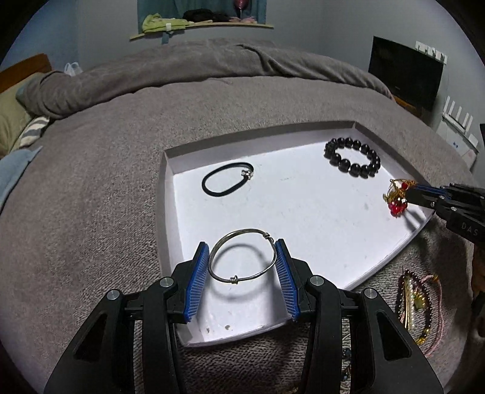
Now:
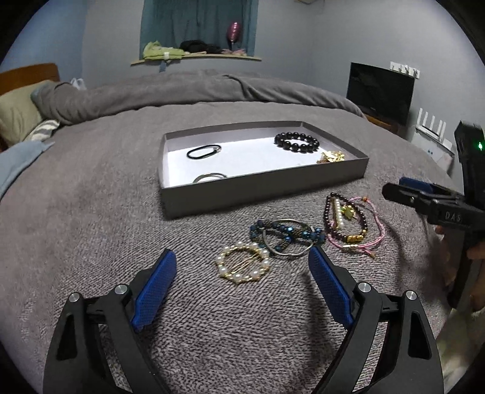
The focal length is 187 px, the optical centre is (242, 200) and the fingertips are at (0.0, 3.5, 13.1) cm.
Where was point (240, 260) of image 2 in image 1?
out of view
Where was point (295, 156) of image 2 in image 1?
[356, 184]
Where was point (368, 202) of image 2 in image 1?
[437, 283]
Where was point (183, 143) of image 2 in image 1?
[194, 160]
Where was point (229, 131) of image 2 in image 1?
[259, 139]
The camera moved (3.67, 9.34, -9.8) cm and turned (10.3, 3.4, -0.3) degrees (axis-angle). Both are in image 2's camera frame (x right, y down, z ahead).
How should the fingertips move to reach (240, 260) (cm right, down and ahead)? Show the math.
Match in image 1: out of view, so can't triangulate
Estimated depth ≈ 13.6 cm
Right of the camera = (x - centre x) × depth / focal length = (240 - 242) × 13.6 / 187 = -0.1 cm
Down from the camera = (y - centre y) × depth / focal length = (260 - 200) × 13.6 / 187 = 4.4 cm
From the fingertips = (right, down, depth) - fingertips = (-0.1, 4.4, 13.6) - (0.0, 3.5, 13.1) = (-0.1, 0.9, 0.5) cm
Is that point where the fingertips would close? maybe
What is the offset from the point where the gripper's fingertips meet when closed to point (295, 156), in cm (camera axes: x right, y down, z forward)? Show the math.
Match in image 1: (356, 184)
Lens distortion: significant, but it mostly cancels in the depth
Without the rotation = (356, 184) rotated by (-10.3, -3.4, 0.3) degrees = (341, 218)
Shift in y = 218 - 156 = 62 px
Pixels from centre = 218 - 200 = 18 px
Depth = (focal length × move down - pixels from centre × move ahead) / shift = (187 × 9.34 - 18 × (-9.8)) / 62 = (1746.58 - (-176.4)) / 62 = 1922.98 / 62 = 31.0 cm
Right of the camera ≈ 9.2 cm
Down from the camera ≈ -7.7 cm
From the fingertips = (right, down, depth) - fingertips = (9.2, -7.7, 31.0) - (0.0, 3.5, 13.1) = (9.2, -11.2, 17.9) cm
Is that point where the fingertips would close? no
